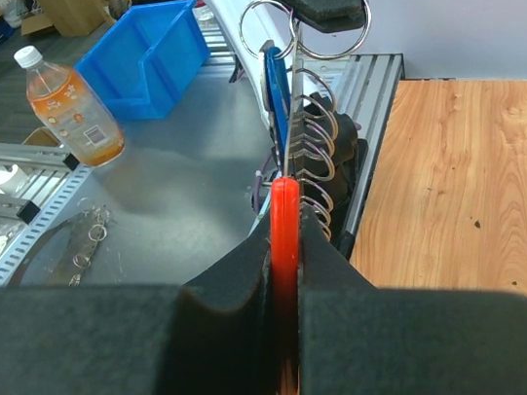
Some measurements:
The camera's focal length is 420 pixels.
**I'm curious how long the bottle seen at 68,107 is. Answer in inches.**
About 8.0 inches.

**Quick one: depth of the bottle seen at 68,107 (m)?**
0.614 meters, roughly.

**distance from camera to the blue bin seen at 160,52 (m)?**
The camera is 0.717 meters from the blue bin seen at 160,52.

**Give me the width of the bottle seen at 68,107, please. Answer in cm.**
Just about 8.4 centimeters.

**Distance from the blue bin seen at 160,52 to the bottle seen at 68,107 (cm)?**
17.9 centimeters or so.

